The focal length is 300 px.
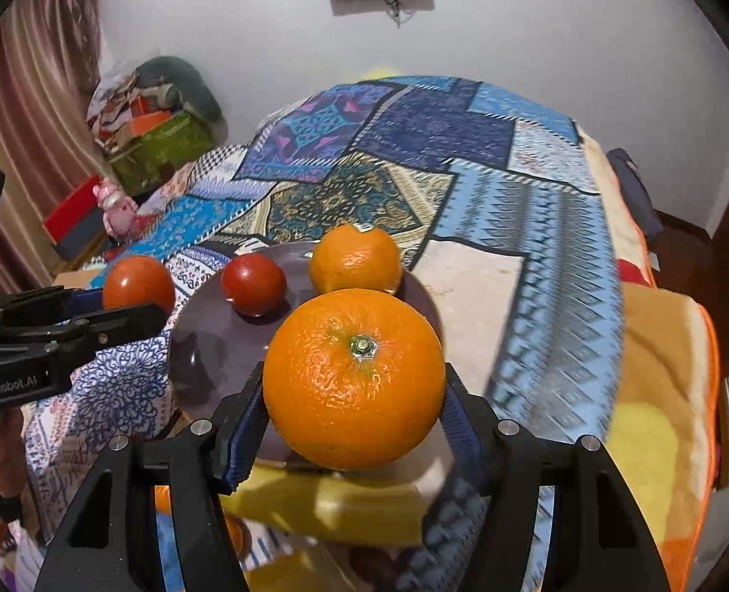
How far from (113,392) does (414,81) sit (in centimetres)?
65.7

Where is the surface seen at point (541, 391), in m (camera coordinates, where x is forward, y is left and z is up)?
(0.153, -0.108, -0.057)

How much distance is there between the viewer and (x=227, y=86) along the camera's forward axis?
1136mm

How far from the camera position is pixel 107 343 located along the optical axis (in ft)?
0.32

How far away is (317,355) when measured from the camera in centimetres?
8.6

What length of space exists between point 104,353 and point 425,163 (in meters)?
0.41

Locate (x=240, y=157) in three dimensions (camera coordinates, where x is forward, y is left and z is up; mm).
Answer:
(453, 215, 243)

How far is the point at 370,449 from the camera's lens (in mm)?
81

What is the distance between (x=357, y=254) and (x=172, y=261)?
22.6cm

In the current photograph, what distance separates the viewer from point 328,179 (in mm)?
360

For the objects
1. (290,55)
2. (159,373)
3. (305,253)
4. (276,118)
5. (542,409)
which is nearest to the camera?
(542,409)

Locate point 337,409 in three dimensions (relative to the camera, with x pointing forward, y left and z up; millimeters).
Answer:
(79, 7, -32)

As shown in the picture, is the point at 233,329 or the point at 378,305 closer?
the point at 378,305

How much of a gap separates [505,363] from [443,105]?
0.43m

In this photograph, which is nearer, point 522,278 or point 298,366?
point 298,366

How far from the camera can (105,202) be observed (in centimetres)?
64.2

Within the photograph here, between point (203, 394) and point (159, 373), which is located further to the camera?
point (159, 373)

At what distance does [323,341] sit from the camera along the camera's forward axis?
0.09m

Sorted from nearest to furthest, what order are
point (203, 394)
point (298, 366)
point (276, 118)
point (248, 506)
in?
point (298, 366)
point (248, 506)
point (203, 394)
point (276, 118)

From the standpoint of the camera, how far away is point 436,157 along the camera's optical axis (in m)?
0.34

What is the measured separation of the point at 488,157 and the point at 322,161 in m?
0.22

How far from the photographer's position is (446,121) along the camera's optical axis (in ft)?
1.25

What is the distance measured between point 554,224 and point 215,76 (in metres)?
1.65
